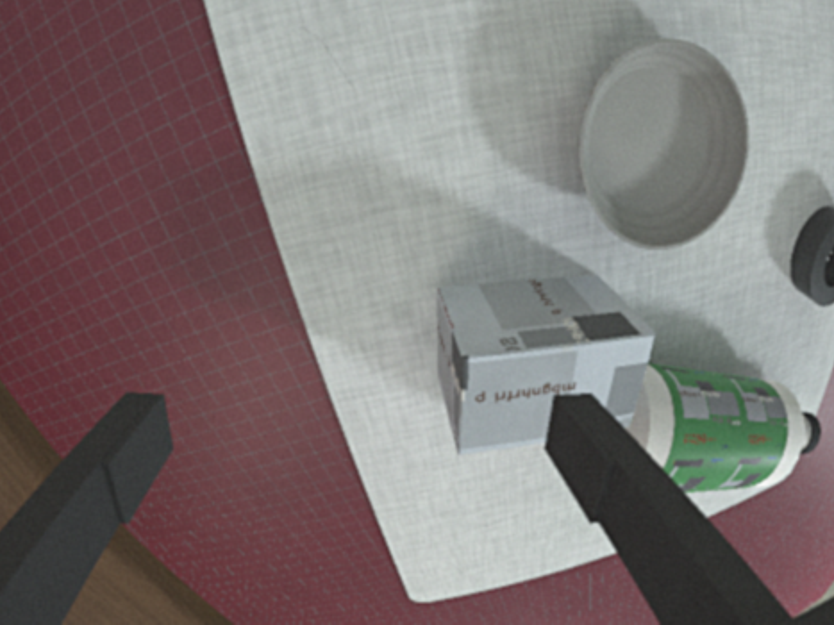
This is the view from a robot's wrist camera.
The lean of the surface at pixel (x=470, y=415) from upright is 88 degrees.
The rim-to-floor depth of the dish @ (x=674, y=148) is 0.7 inches.
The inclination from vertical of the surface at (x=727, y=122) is 34 degrees.
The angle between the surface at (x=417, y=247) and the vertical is 90 degrees.
